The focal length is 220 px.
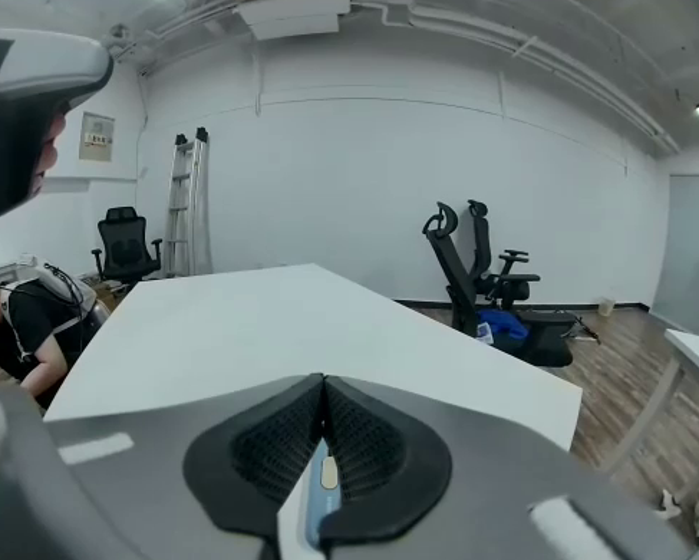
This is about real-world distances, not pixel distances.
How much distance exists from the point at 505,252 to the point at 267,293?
616.8 centimetres

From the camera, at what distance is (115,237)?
2.970 metres

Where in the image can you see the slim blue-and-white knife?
[319,481]

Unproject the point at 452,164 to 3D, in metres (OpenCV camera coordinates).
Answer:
(2.545, -2.747, 4.837)

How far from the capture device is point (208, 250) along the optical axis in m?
5.581

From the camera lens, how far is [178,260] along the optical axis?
5.266 m

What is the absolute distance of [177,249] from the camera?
16.853 feet

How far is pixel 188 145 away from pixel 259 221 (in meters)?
3.142

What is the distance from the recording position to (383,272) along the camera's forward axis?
5620mm

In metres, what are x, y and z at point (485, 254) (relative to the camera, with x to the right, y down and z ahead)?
(3.212, -0.576, 4.877)

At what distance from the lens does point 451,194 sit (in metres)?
5.036

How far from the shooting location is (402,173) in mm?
4948

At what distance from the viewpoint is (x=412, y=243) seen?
5394 millimetres

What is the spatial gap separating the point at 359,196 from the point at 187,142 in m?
5.219

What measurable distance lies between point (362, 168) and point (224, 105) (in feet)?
13.886
